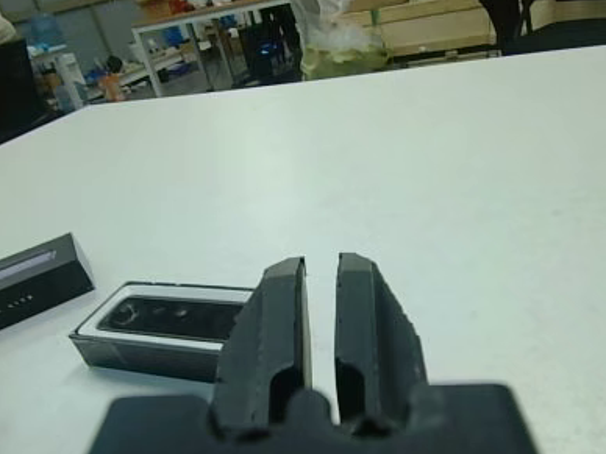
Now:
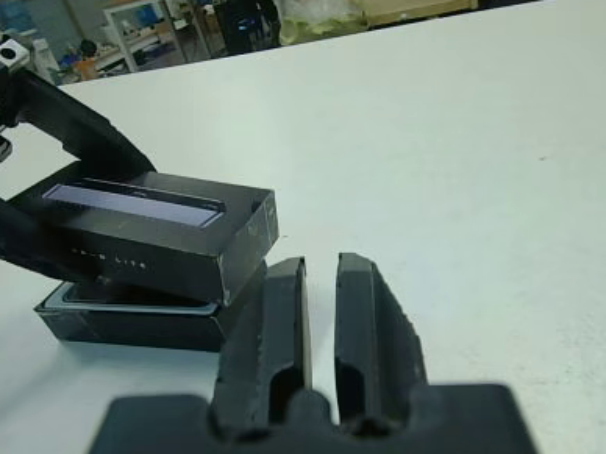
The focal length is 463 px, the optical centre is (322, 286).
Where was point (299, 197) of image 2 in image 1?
[318, 236]
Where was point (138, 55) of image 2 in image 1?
[162, 73]
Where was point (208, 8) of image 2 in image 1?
[232, 31]
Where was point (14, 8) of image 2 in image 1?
[46, 23]
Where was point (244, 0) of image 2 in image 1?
[268, 26]
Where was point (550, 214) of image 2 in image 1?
[563, 269]
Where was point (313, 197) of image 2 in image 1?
[334, 236]
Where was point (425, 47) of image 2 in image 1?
[445, 90]
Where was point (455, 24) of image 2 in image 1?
[475, 68]
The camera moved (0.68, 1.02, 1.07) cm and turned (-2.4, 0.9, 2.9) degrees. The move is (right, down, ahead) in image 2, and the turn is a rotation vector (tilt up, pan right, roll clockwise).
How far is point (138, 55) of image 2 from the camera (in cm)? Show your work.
Match in image 1: (162, 73)
Lens distortion: small
Corrected for the turn = (162, 73) rotated by (2.4, -0.9, -2.9) degrees = (139, 57)
Parallax in y = 57 − 55 = 2 px, too small to triangulate
Estimated depth ≈ 382.5 cm
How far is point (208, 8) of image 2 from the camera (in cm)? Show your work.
Match in image 1: (232, 31)
Lens distortion: small
Corrected for the turn = (232, 31) rotated by (2.4, -0.9, -2.9) degrees = (208, 9)
Parallax in y = 9 − 8 = 1 px, too small to triangulate
Estimated depth ≈ 360.3 cm
